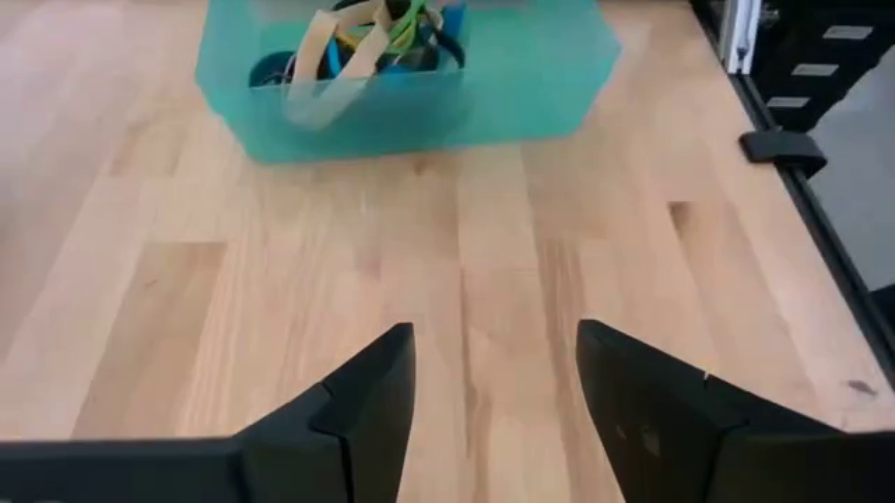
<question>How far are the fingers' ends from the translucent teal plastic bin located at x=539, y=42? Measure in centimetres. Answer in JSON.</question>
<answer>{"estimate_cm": 34.9}</answer>
